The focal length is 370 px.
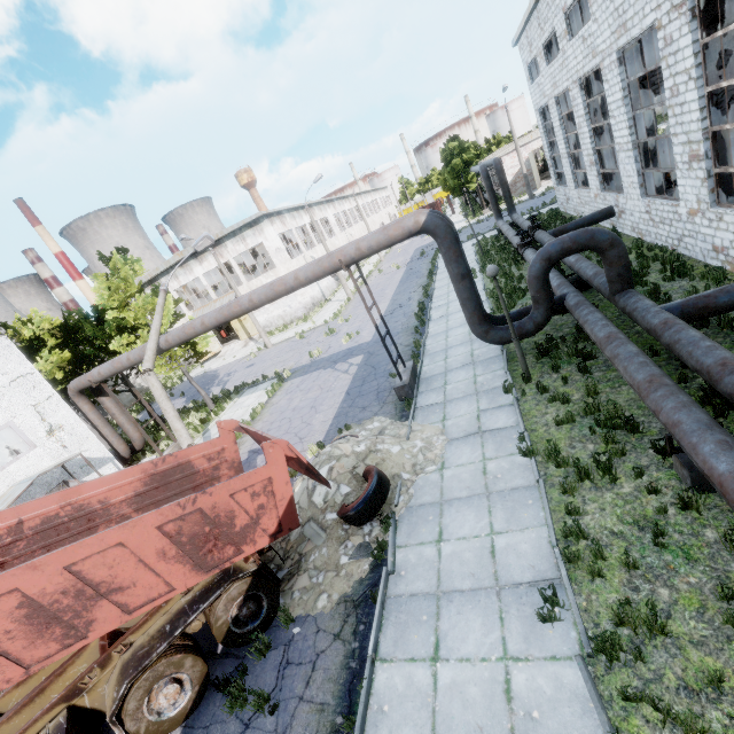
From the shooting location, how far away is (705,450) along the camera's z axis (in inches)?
197

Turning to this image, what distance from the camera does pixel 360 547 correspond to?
7715 millimetres

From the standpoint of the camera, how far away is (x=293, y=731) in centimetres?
541

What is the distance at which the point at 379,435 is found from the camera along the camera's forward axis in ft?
37.0

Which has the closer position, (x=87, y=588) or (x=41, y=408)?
(x=87, y=588)

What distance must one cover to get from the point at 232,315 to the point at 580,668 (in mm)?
12137

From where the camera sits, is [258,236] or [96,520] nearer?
[96,520]

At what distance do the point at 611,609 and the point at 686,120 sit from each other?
1295cm

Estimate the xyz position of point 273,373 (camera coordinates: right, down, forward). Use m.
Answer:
(-5.99, 0.40, 23.53)

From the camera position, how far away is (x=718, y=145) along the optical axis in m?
10.4

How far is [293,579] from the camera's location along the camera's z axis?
25.7 feet

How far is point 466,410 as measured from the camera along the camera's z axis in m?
10.5

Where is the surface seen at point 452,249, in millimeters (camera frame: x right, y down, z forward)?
(2361, -3248, 10141)

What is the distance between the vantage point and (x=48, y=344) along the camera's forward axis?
64.3 ft

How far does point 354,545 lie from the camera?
7891 millimetres

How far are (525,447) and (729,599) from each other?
13.0ft

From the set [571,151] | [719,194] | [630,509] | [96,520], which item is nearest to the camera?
[630,509]

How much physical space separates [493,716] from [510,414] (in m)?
6.17

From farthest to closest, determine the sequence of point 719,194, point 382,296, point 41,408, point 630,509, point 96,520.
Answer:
point 382,296 → point 41,408 → point 719,194 → point 96,520 → point 630,509

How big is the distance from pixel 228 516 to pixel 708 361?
8.74 meters

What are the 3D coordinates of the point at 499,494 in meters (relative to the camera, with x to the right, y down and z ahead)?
(2.69, 2.59, 7.45)

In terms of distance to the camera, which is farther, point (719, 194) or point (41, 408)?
point (41, 408)

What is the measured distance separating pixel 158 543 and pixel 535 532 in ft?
20.3
